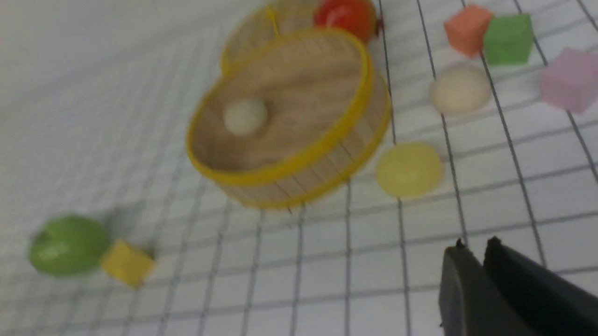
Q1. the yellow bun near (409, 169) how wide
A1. From the image, the width of the yellow bun near (409, 169) is estimated at 5.7 centimeters.

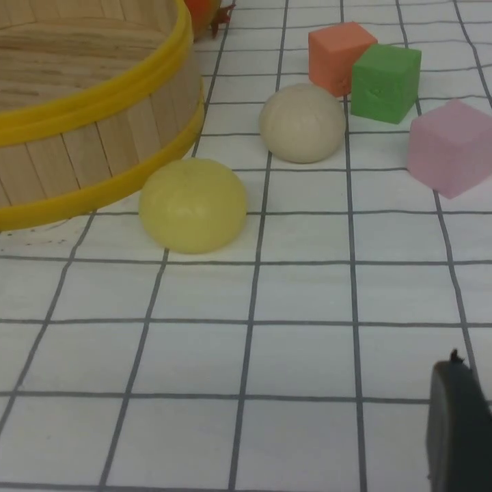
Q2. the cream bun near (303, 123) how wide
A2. From the image, the width of the cream bun near (303, 123) is estimated at 5.1 centimeters.

